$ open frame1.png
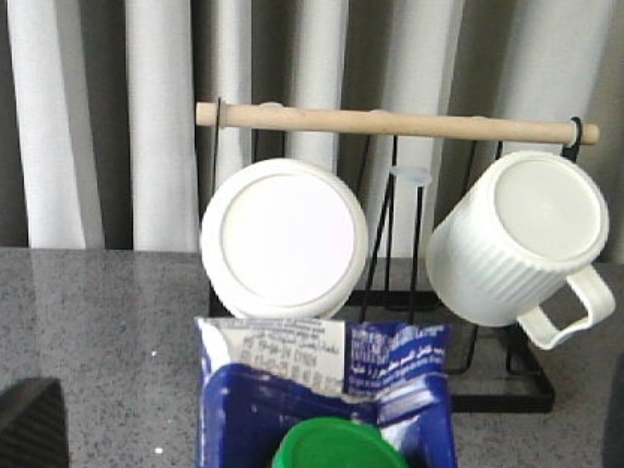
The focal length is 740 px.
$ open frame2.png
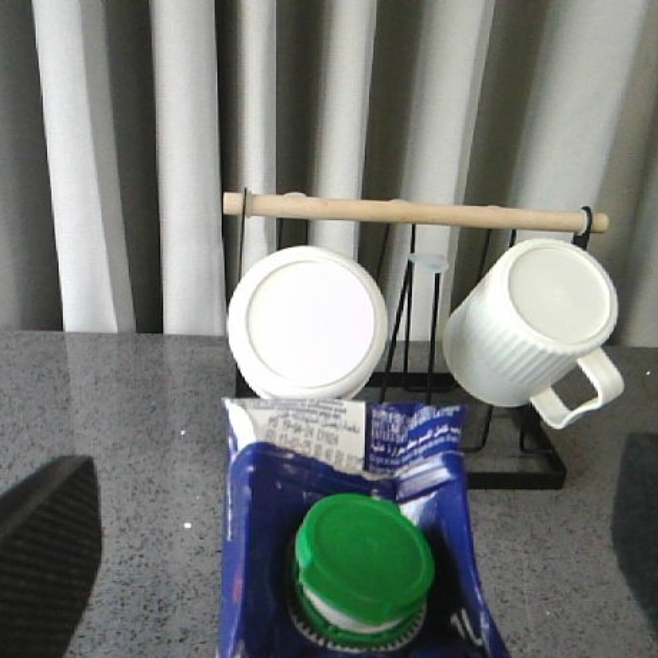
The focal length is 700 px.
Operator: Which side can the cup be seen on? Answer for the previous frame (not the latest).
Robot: right
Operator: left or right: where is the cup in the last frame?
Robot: right
